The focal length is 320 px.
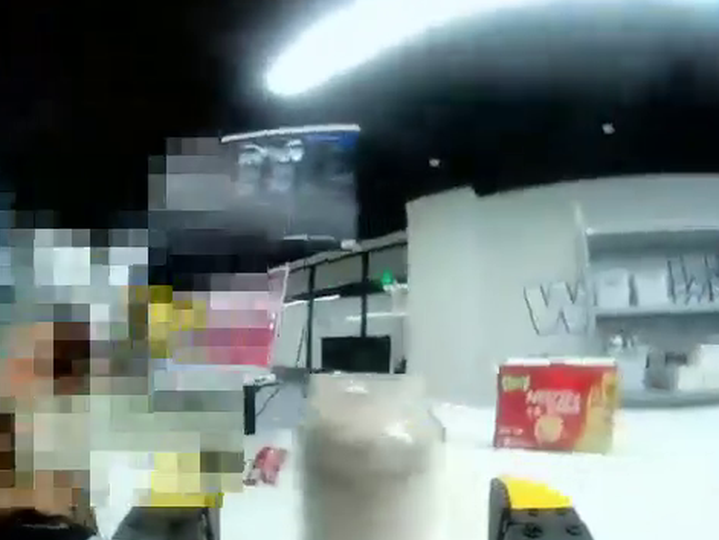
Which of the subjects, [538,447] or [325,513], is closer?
[325,513]

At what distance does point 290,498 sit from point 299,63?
1.981 m

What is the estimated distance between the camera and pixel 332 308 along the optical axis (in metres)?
4.527

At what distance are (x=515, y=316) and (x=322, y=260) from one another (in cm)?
303.0

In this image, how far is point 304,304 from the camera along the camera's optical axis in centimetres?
483.9

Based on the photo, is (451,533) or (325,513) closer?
(325,513)

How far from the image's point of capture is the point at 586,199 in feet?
7.844

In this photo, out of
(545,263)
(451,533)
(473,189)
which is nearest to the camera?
(451,533)

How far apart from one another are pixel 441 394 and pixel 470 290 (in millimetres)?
955

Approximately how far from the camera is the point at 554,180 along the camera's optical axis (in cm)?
262.5

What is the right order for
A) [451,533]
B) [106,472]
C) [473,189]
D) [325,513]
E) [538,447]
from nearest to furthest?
[325,513] → [451,533] → [106,472] → [538,447] → [473,189]

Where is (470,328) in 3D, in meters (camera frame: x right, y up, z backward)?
(0.969, -0.488, -2.652)

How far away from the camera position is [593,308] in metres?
1.676

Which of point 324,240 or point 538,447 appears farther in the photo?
point 324,240

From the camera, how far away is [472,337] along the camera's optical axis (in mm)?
2625

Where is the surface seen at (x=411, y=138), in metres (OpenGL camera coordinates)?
(0.418, 1.100, -2.480)

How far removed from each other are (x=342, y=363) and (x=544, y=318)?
228.4 cm

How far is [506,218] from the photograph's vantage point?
2.874 m

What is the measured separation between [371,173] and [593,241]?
201.7cm

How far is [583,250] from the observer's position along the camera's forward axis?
1.801m

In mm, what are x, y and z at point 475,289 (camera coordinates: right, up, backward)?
(1022, -145, -2725)

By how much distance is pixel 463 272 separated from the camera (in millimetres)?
2821

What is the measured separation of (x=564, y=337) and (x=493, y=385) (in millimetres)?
752
